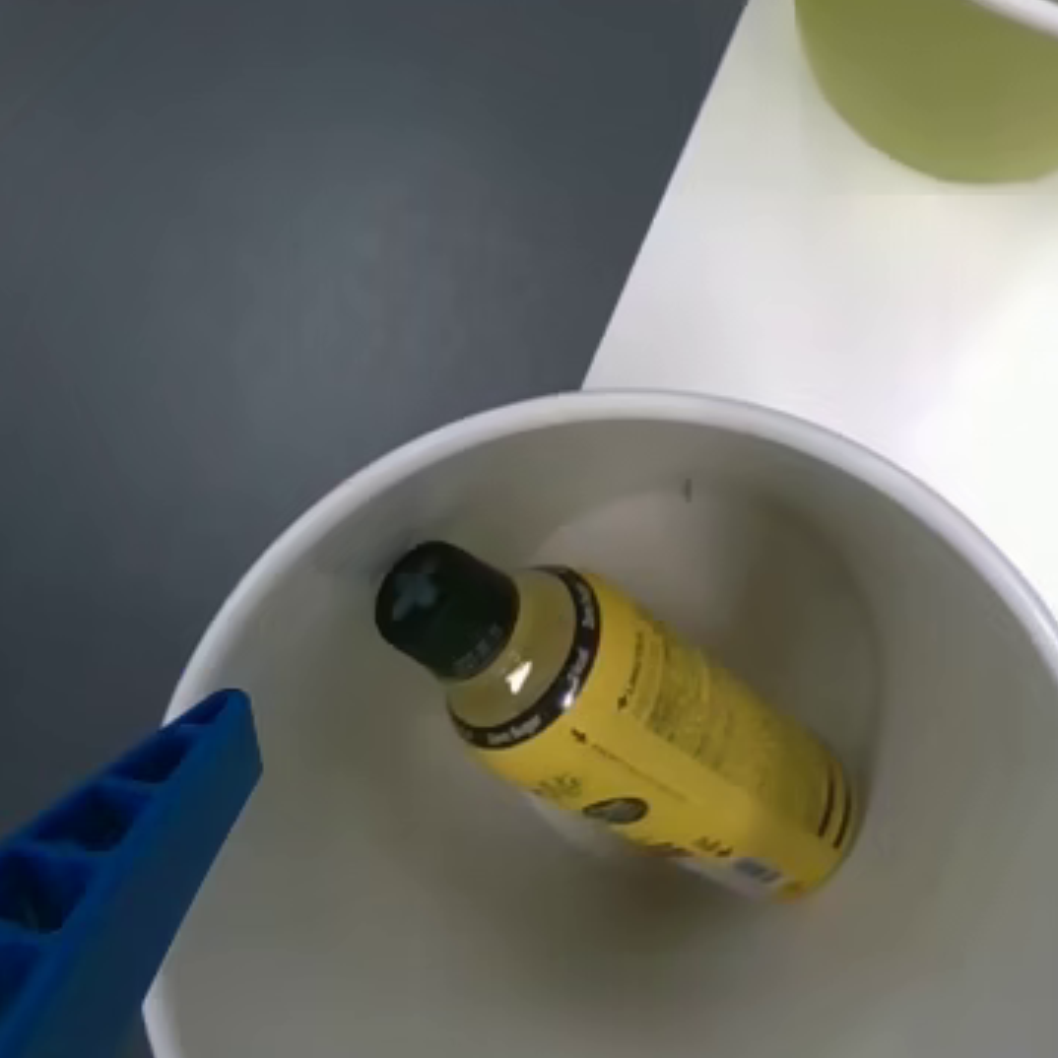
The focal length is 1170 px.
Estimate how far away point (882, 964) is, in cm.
33.7
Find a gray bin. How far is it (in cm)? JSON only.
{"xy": [435, 1035], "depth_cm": 30.9}
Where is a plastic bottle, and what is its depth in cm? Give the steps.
Position in the image: (645, 725)
Opposite edges: (550, 804), (675, 636)
Size in pixels = √((675 - 550)² + (804 - 636)²) = 209 px
Actual size ≈ 5.8 cm
Distance = focal length · actual size / size in pixels = 1170 · 5.8 / 209 = 32.5 cm
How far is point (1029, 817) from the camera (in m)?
0.28
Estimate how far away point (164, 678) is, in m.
0.48
